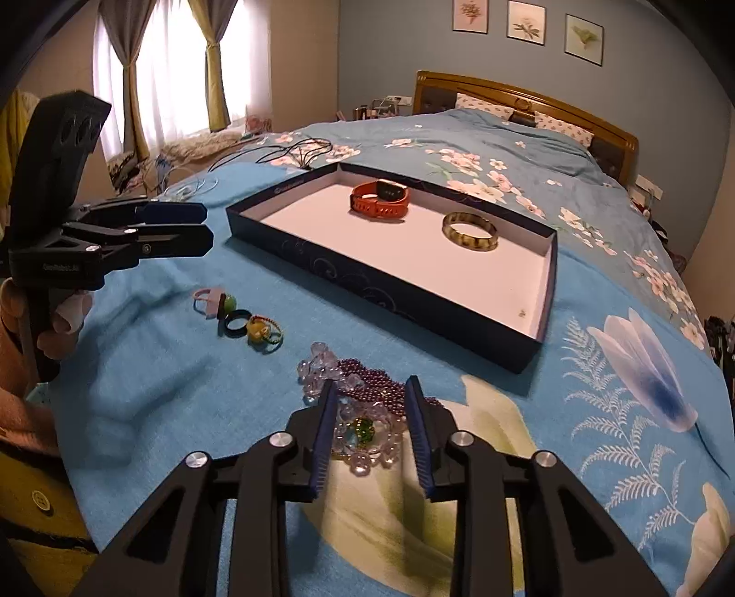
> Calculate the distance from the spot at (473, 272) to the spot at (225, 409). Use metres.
They're about 0.216 metres apart.
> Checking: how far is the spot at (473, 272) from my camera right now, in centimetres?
Somewhere near 23.1 centimetres.
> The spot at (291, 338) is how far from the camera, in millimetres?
It's 177 millimetres away.
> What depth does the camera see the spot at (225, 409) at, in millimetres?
The spot at (225, 409) sits about 139 millimetres away.
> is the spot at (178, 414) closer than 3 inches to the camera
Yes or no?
no
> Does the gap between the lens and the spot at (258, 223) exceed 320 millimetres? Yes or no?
no
